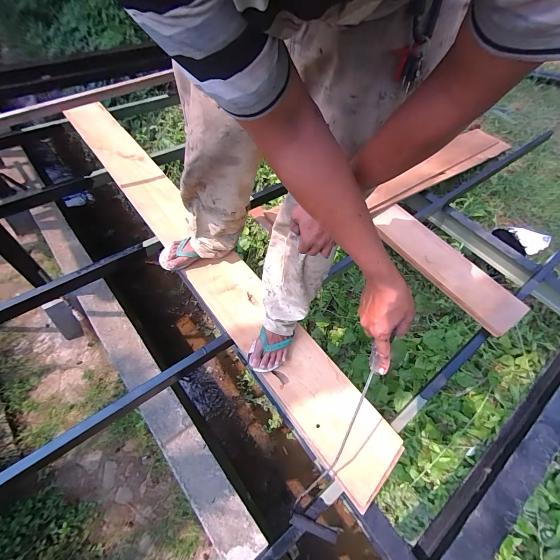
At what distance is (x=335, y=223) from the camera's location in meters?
0.39

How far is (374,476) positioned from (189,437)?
7.142 ft

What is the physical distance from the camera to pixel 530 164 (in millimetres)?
1994

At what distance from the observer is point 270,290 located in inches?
33.95

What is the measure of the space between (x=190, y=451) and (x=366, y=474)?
2.13 m

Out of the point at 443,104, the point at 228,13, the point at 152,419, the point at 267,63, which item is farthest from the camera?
the point at 152,419

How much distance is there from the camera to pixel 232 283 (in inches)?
40.23

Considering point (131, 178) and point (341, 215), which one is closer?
point (341, 215)

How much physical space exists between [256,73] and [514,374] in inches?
61.26

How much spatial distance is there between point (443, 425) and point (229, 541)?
186.2 cm

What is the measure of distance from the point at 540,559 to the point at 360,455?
1.07 metres

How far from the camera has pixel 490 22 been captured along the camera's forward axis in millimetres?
213

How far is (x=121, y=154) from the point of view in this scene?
1.38 m

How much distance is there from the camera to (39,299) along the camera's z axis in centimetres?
97.5

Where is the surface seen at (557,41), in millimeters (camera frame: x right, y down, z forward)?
(192, -165, 206)

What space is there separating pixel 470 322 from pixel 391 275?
1.20 metres

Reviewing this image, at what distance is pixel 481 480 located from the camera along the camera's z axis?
2.932 feet

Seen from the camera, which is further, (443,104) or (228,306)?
(228,306)

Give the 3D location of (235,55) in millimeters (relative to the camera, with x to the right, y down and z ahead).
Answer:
(-35, -180, 240)

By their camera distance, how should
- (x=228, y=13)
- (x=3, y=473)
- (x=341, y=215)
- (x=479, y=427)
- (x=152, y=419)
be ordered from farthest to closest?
(x=152, y=419)
(x=479, y=427)
(x=3, y=473)
(x=341, y=215)
(x=228, y=13)

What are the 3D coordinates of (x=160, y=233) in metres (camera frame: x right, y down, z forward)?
(-0.457, -0.176, 1.139)

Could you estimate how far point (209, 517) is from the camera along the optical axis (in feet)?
7.35

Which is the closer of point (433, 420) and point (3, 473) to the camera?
point (3, 473)
